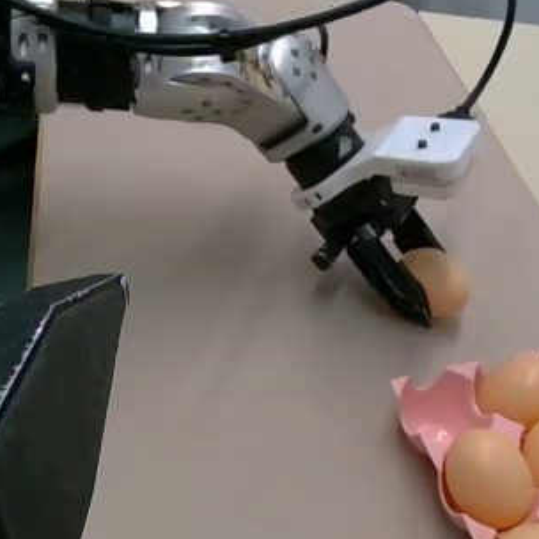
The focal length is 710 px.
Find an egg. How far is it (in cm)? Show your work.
Position in the image: (488, 479)
Opposite edges: (445, 455), (532, 499)
Size in the image = sqrt((532 - 445)^2 + (499 - 455)^2) = 97 px
Physical size ≈ 4.4 cm
Distance from the camera = focal length * physical size / size in the image = 710 * 4.4 / 97 = 32.2 cm
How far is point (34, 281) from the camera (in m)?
0.40
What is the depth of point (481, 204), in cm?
55.5
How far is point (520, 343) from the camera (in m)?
0.45
